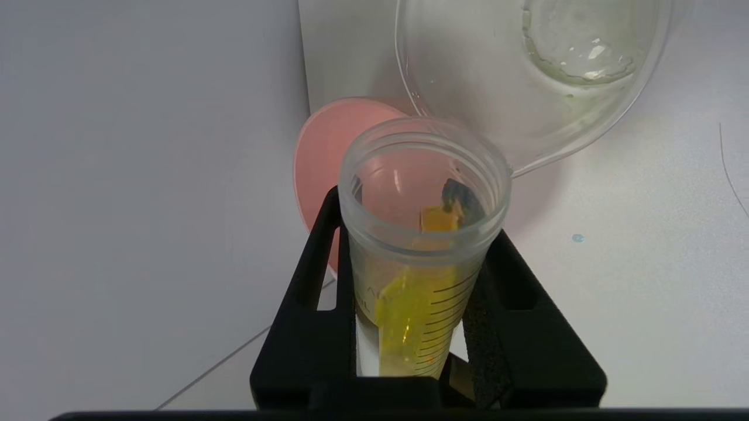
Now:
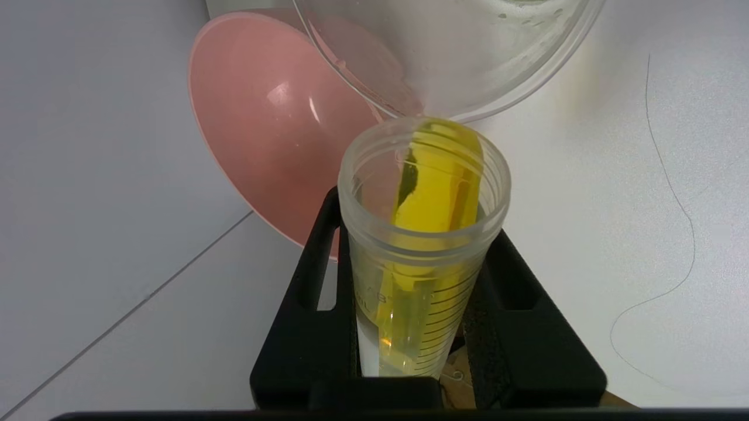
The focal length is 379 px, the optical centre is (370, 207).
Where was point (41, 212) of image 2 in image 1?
[159, 264]
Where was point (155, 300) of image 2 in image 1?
[229, 364]
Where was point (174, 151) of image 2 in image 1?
[267, 222]
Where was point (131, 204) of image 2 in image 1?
[226, 266]
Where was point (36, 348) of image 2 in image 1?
[126, 394]
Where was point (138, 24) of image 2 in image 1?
[257, 117]
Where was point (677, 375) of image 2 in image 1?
out of view
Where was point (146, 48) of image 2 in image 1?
[260, 136]
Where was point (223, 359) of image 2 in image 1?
out of view
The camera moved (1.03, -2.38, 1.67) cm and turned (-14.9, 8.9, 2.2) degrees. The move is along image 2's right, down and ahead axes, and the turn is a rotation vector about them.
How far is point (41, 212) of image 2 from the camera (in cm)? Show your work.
In image 1: (159, 264)
Lens distortion: small
Without the rotation = (159, 264) rotated by (14.9, -8.9, -2.2) degrees = (77, 176)
Shift in x = 77 - 41 = 36 px
Pixels from centre = 77 - 370 = -293 px
Depth = (focal length * move right - pixels from centre * move ahead) / shift = (379 * 1.03 - (-293) * 1.67) / 36 = (390.37 - (-489.31)) / 36 = 879.68 / 36 = 24.4 cm
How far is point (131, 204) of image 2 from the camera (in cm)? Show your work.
In image 1: (226, 266)
Lens distortion: small
Without the rotation = (226, 266) rotated by (14.9, -8.9, -2.2) degrees = (156, 174)
Shift in y = 174 - 204 = -30 px
Pixels from centre = 174 - 207 = -33 px
Depth = (focal length * move down - pixels from centre * move ahead) / shift = (379 * (-2.38) - (-33) * 1.67) / (-30) = (-902.02 - (-55.11)) / (-30) = -846.91 / (-30) = 28.2 cm
